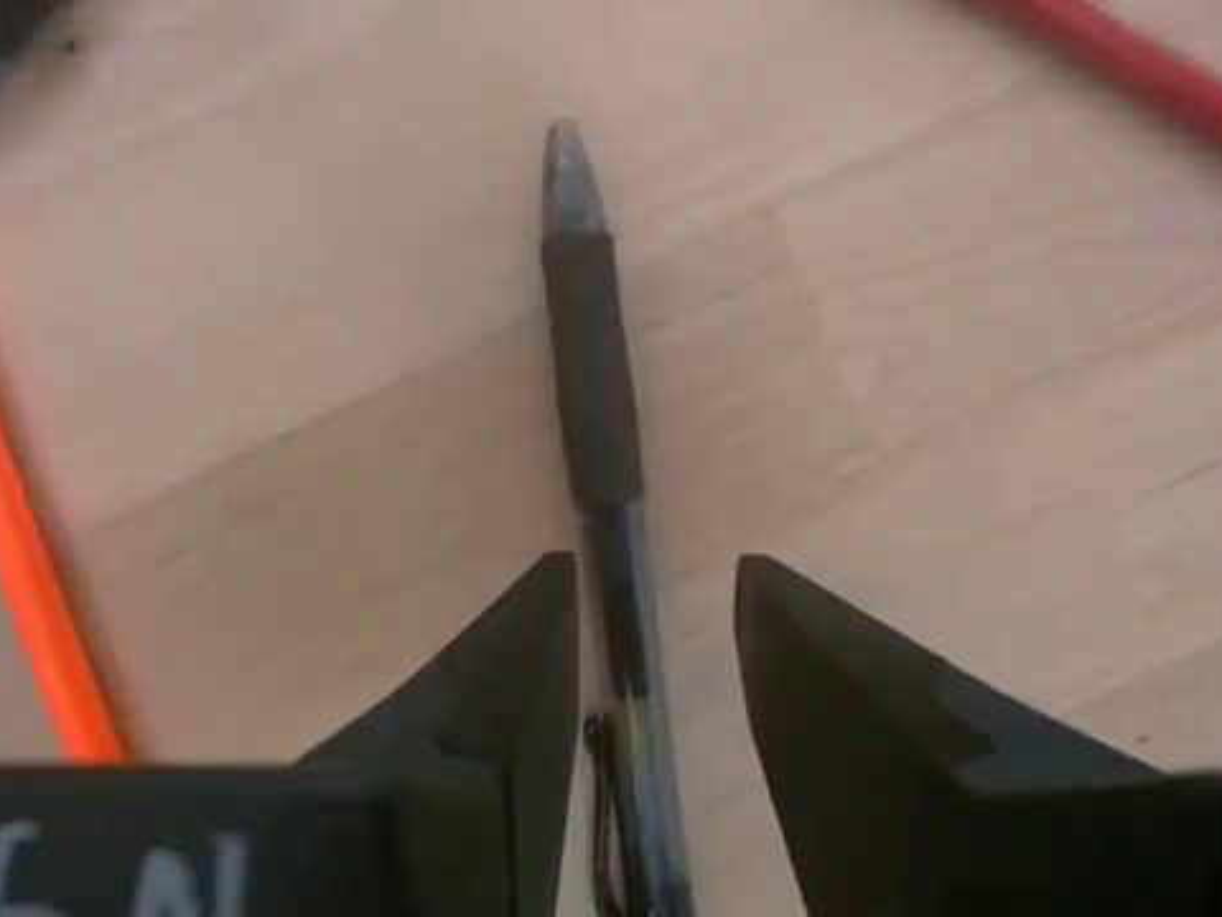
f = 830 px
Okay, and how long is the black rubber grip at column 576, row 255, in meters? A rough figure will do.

0.04 m

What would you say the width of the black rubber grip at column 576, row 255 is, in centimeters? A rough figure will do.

1 cm

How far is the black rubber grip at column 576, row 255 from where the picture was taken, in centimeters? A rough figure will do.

12 cm

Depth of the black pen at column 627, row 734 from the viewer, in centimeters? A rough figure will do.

13 cm

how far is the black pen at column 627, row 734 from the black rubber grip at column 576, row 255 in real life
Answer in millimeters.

73 mm

